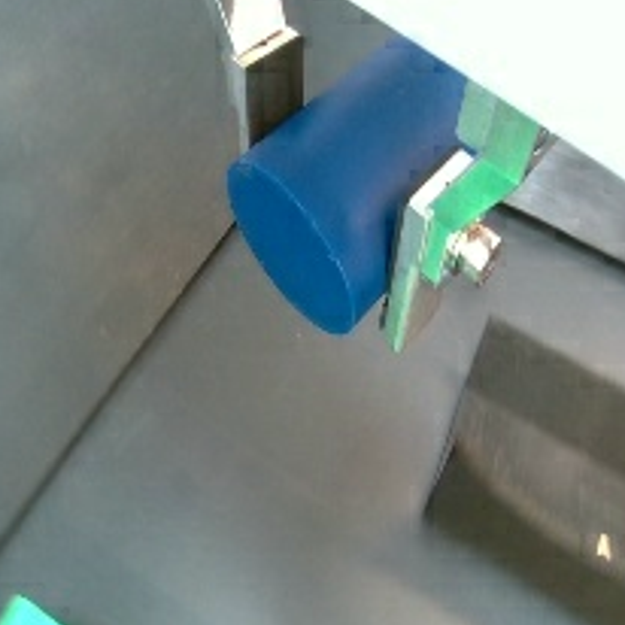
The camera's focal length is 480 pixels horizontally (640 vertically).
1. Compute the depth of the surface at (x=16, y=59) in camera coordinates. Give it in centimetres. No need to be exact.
approximately 29 centimetres
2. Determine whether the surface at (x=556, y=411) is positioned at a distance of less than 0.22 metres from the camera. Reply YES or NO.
NO
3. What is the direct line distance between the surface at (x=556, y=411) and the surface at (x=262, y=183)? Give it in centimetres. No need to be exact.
approximately 25 centimetres
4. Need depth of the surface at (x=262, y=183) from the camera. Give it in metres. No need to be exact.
approximately 0.13 metres
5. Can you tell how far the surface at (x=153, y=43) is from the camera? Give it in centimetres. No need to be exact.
approximately 35 centimetres
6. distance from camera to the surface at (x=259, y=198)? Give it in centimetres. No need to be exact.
approximately 14 centimetres
